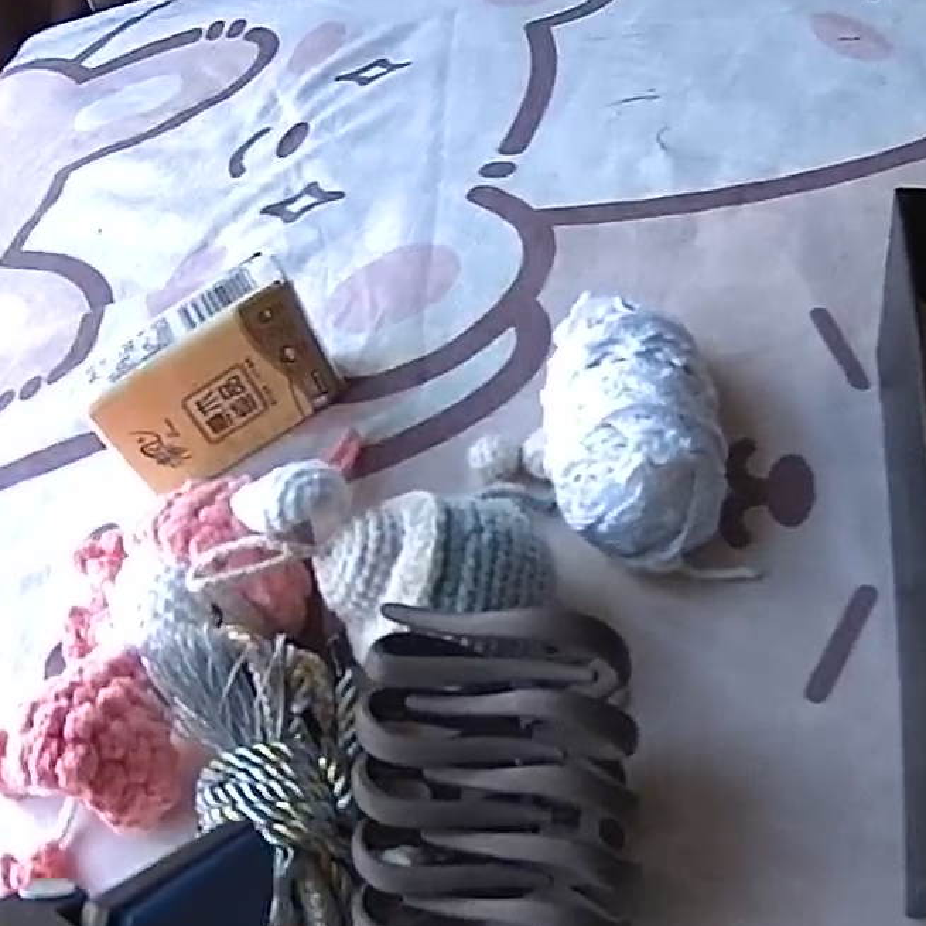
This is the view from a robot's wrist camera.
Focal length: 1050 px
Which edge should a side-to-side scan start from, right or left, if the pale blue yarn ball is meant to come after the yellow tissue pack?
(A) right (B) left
(B) left
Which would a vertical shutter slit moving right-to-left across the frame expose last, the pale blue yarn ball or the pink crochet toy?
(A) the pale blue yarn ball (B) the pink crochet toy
(B) the pink crochet toy
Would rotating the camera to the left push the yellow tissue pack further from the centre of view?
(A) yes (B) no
(B) no
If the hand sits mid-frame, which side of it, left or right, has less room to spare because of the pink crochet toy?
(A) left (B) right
(A) left
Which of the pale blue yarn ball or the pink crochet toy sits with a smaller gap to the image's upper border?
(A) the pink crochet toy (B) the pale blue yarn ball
(B) the pale blue yarn ball
